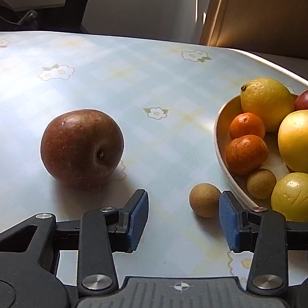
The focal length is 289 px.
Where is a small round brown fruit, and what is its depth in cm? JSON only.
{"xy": [205, 199], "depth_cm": 21.7}
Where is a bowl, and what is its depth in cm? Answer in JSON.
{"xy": [220, 153], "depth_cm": 25.0}
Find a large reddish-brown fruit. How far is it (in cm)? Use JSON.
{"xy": [82, 148], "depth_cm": 19.3}
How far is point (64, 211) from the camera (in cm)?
20.5
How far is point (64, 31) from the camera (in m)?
0.71
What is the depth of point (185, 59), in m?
0.40
